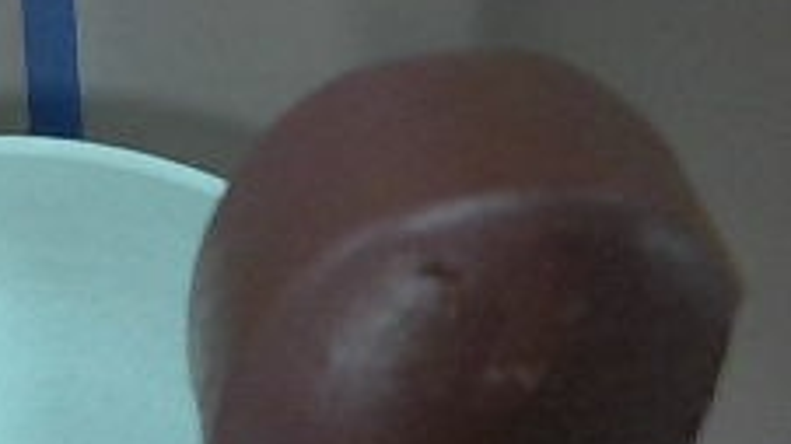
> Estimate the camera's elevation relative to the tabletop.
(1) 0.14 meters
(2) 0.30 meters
2
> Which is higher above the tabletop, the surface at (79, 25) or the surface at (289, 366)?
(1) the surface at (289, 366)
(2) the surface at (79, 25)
1
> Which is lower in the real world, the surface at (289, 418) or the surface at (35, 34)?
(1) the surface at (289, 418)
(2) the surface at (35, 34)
2
